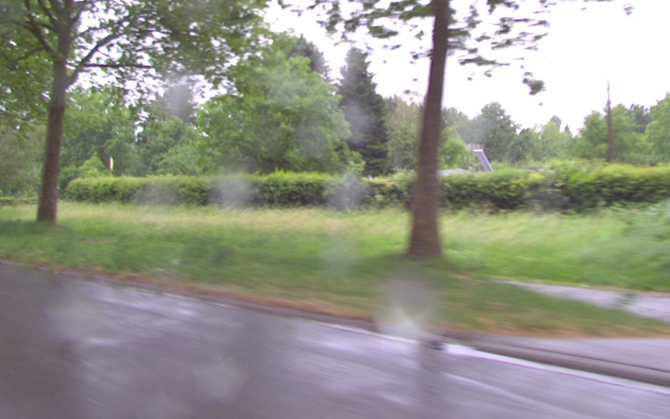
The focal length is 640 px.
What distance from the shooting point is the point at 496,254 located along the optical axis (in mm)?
18991

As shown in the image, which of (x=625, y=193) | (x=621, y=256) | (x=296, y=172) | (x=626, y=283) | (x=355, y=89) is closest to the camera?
(x=626, y=283)

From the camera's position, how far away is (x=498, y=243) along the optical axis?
20.6m

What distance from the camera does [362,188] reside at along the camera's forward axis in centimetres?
3101

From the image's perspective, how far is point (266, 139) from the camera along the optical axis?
40831 millimetres

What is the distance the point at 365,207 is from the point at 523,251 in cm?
1264

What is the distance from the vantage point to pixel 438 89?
1040 cm

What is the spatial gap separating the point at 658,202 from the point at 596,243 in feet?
21.0

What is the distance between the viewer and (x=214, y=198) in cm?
3657

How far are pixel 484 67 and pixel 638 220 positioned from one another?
10.2 metres

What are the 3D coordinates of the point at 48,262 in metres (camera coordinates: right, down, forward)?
(-5.37, 0.95, 12.12)

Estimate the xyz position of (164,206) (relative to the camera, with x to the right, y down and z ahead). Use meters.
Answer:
(-10.79, -0.18, 40.72)

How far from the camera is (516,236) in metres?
21.1

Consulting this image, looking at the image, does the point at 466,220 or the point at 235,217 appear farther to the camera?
the point at 235,217

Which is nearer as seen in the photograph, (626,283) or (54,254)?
(54,254)

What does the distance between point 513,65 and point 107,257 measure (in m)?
9.41

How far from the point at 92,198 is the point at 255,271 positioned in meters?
42.3

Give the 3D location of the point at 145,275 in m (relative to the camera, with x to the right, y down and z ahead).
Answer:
(-2.94, 1.00, 10.01)

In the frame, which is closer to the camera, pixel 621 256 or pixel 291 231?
pixel 621 256

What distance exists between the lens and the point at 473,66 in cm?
1193

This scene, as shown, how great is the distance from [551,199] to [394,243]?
7.95 meters

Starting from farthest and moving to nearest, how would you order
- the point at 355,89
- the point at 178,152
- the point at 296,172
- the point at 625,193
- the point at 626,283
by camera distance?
1. the point at 178,152
2. the point at 355,89
3. the point at 296,172
4. the point at 625,193
5. the point at 626,283

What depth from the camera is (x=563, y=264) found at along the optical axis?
55.8 ft
